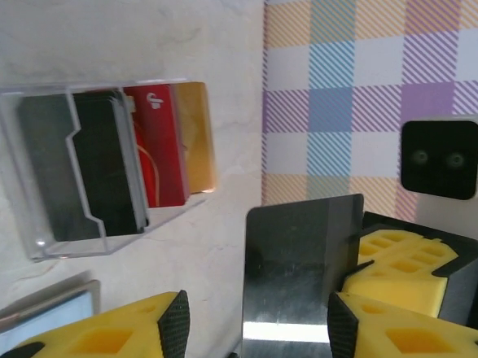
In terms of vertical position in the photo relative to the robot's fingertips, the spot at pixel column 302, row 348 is further down.
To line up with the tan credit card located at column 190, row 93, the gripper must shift left.
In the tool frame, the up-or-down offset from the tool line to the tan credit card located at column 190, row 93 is 3.3 cm up.
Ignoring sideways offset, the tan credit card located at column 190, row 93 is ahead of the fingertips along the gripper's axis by 16.6 cm.
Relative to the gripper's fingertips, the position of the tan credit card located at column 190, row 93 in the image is higher.
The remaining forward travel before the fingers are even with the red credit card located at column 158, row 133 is 14.4 cm.
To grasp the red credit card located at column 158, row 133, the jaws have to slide left.
